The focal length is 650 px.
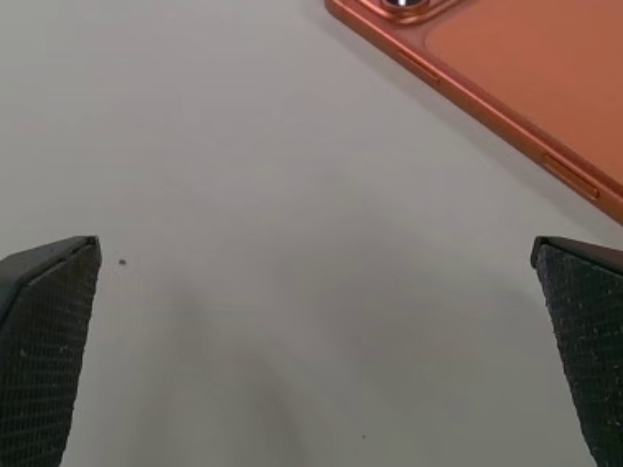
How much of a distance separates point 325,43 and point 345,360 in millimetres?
114

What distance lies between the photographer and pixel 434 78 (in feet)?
0.615

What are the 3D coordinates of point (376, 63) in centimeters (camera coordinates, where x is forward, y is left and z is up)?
(20.1, -2.0, 5.3)

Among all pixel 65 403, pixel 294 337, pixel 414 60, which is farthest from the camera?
pixel 414 60

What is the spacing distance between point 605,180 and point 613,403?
0.278 ft

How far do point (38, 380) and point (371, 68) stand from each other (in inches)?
5.96

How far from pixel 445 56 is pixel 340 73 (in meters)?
0.032

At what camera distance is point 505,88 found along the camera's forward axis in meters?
0.177

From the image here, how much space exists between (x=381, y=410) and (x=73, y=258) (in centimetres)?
6.7

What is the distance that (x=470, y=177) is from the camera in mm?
169

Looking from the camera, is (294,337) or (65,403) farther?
(294,337)

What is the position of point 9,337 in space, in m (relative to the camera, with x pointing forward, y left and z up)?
(0.066, 0.032, -0.011)

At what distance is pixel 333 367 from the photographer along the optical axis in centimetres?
13.4

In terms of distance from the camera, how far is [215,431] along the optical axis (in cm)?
12.6

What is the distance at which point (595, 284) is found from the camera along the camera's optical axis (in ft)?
0.292

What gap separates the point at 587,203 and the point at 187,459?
11.0cm

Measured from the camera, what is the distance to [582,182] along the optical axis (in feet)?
0.523

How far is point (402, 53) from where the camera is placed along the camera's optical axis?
0.637 feet

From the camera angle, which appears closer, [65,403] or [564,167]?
[65,403]

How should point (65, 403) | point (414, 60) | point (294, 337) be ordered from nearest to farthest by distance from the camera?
point (65, 403)
point (294, 337)
point (414, 60)

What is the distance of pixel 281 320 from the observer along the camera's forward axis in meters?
0.141

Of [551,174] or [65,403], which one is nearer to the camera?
[65,403]

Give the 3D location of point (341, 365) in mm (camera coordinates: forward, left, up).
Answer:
(134, -6, -27)
